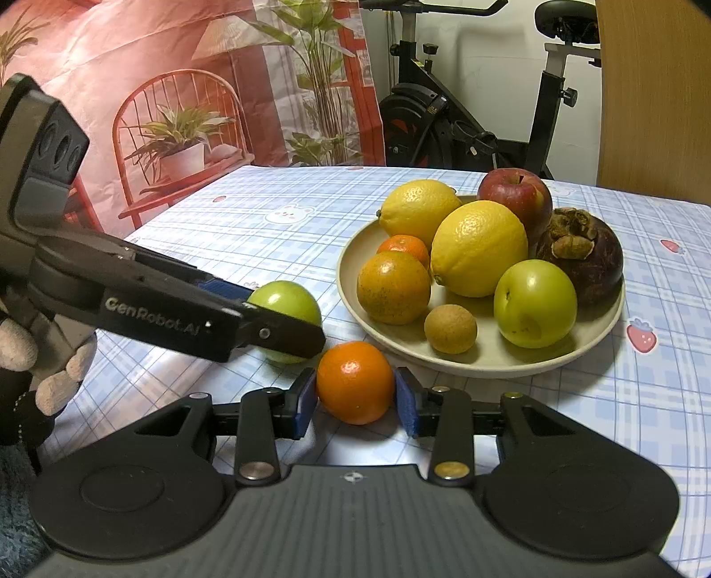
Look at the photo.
pixel of the small orange: (355,383)
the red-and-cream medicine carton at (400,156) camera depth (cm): not found
